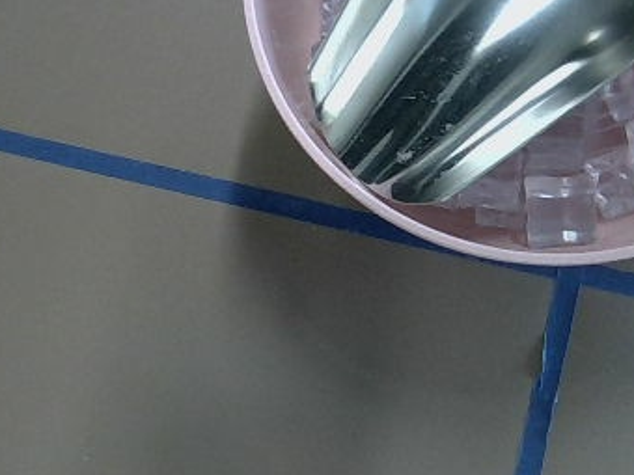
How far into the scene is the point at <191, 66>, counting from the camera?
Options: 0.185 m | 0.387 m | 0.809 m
0.387 m
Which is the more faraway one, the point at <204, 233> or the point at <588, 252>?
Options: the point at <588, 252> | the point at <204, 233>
the point at <204, 233>
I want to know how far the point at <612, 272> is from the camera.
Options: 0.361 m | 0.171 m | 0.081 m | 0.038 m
0.361 m
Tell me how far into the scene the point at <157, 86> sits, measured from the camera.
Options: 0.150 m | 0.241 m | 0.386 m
0.386 m
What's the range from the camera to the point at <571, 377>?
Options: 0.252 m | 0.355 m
0.355 m
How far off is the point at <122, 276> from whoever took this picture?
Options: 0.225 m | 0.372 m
0.372 m
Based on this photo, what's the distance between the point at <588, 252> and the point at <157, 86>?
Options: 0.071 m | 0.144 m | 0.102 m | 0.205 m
0.205 m
